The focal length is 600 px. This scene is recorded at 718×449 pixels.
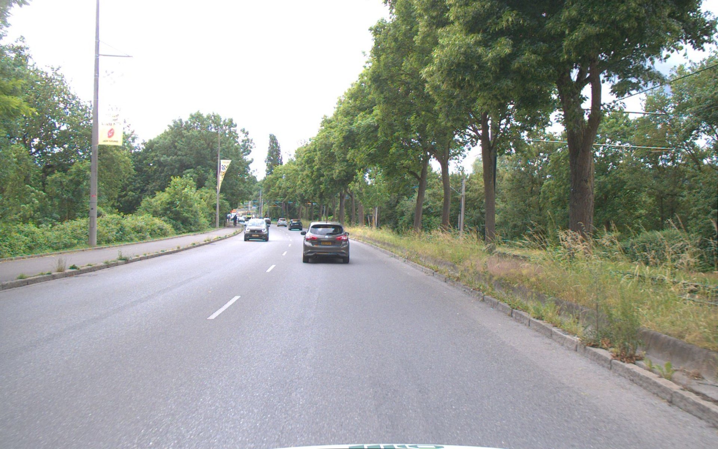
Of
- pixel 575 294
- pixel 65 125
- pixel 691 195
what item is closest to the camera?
pixel 575 294

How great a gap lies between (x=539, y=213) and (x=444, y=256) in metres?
35.6

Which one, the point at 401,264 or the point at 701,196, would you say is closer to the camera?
the point at 401,264

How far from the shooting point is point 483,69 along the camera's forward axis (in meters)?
10.5

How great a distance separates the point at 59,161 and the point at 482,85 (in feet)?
168

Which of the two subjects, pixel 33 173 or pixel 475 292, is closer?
pixel 475 292

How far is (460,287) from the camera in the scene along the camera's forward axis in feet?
48.6

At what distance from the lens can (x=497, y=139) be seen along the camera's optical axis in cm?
2375

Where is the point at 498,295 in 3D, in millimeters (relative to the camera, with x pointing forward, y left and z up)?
(11706, -2596, -1366)

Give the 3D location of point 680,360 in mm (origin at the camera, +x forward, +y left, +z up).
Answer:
(6159, -3221, -1358)

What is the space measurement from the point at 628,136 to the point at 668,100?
5.86m

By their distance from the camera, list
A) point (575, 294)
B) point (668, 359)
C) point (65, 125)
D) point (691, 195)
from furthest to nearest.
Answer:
1. point (65, 125)
2. point (691, 195)
3. point (575, 294)
4. point (668, 359)

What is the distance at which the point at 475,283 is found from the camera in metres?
13.8

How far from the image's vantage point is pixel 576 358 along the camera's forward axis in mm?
7203

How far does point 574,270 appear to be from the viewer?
9.38 meters

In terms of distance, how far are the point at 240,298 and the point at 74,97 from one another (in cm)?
5305

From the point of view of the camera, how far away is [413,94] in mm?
20382

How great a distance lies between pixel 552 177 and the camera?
2057 inches

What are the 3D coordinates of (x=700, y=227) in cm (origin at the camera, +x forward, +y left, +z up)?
(3156, -1757, -31)

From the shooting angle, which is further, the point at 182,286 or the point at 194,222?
the point at 194,222

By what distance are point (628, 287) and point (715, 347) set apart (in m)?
2.02

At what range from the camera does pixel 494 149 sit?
23.3 meters

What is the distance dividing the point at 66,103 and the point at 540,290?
57.9m
